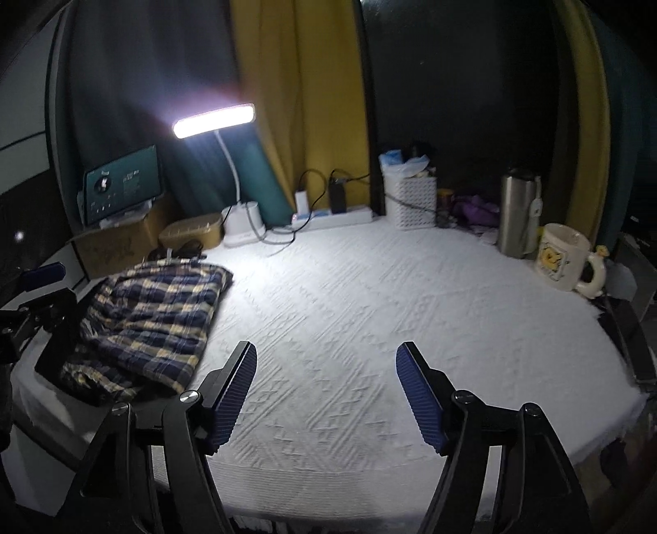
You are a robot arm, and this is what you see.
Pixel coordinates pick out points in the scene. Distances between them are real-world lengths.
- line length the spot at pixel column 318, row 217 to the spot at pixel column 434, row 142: 13.6 in.
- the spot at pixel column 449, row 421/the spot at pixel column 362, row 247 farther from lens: The spot at pixel column 362, row 247.
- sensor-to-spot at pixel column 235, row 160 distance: 18.7 in.
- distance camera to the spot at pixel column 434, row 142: 20.1 in.
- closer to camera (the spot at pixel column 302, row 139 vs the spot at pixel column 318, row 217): The spot at pixel column 302, row 139.
